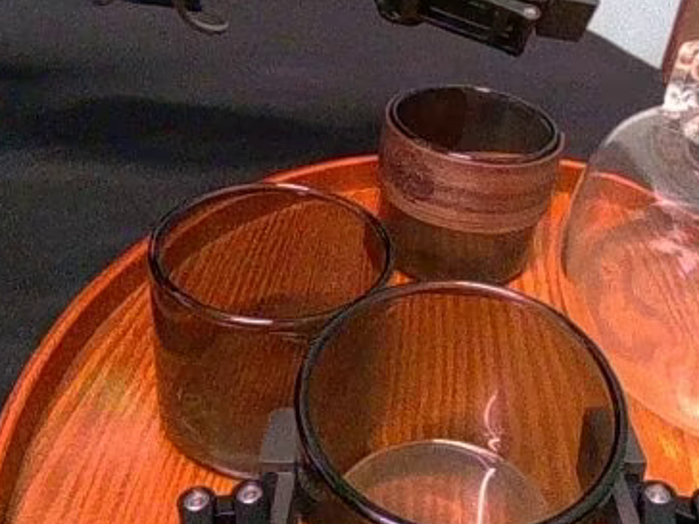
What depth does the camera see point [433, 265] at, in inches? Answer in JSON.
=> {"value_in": 11.8}
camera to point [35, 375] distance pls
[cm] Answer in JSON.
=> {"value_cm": 23.4}
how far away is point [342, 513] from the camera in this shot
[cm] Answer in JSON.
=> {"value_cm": 15.6}
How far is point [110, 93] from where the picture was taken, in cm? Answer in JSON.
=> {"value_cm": 43.9}
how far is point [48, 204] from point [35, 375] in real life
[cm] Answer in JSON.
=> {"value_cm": 12.8}
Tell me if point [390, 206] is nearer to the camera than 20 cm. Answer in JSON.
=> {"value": false}
